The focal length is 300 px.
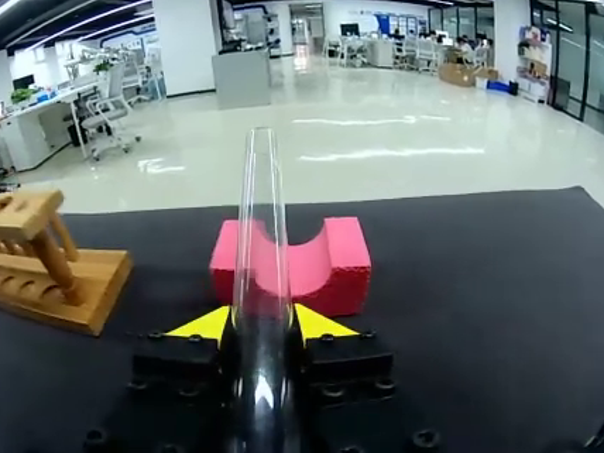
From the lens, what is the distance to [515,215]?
0.231 meters

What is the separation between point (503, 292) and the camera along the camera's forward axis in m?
0.164

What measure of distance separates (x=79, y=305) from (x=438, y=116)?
11.967 feet

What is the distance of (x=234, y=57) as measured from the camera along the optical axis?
3.064 metres

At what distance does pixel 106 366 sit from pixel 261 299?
0.109 metres

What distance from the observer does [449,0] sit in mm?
4597

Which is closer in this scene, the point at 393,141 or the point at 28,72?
the point at 393,141

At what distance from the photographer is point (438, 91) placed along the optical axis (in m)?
3.946

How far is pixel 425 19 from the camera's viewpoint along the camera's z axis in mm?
4810

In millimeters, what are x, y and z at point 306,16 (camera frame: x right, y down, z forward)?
(195, -4007, 4702)

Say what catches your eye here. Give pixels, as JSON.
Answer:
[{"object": "test tube", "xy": [258, 239]}]

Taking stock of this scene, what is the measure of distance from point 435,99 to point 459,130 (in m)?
1.138

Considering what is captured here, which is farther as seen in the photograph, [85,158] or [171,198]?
[85,158]

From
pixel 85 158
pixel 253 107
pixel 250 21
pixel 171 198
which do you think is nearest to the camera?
pixel 171 198

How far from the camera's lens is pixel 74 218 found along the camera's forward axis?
241 mm

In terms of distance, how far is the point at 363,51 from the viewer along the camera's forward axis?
5103 mm

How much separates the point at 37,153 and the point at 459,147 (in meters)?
4.504

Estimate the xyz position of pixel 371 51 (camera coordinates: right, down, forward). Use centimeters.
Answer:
(147.8, -342.6, 509.5)
